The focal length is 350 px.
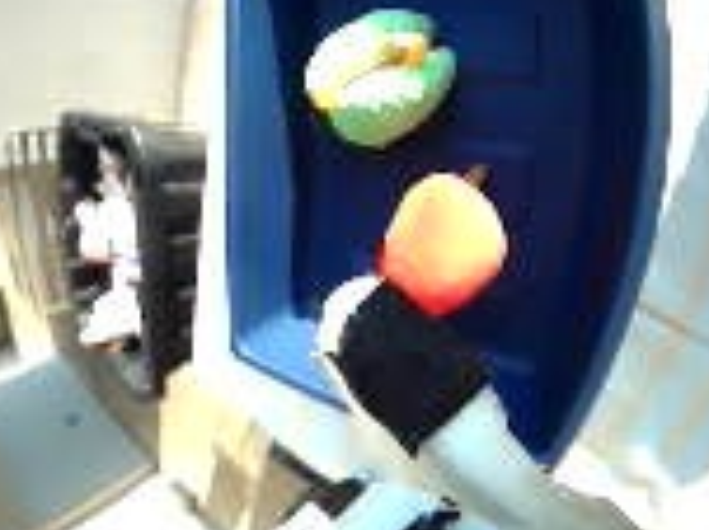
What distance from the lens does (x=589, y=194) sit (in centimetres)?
20.5

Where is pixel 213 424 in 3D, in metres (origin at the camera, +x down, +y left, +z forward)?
(0.995, 0.810, 1.972)

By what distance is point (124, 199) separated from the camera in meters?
0.518

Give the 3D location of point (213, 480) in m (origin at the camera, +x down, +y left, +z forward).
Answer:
(1.592, 0.929, 2.236)

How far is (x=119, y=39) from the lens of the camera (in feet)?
3.166

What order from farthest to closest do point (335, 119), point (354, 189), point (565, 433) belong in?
point (354, 189)
point (335, 119)
point (565, 433)

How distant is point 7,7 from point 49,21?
0.520 ft

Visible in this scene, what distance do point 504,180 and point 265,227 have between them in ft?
0.569

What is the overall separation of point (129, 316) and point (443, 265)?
64.2cm

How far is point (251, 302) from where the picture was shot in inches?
10.54

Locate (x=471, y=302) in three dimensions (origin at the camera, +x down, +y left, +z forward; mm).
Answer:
(29, -89, 271)

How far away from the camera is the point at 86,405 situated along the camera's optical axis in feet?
9.609

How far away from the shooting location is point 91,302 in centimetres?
73.3

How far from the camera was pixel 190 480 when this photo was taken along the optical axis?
96.17 inches

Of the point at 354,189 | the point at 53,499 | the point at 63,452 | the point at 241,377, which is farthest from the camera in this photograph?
the point at 63,452

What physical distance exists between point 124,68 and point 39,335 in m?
4.211

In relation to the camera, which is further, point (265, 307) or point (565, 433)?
point (265, 307)

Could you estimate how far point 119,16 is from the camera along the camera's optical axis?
0.924 meters

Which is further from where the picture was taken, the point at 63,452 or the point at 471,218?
the point at 63,452

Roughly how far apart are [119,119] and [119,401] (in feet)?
10.619

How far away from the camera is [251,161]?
0.230m

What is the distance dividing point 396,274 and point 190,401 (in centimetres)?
224.7
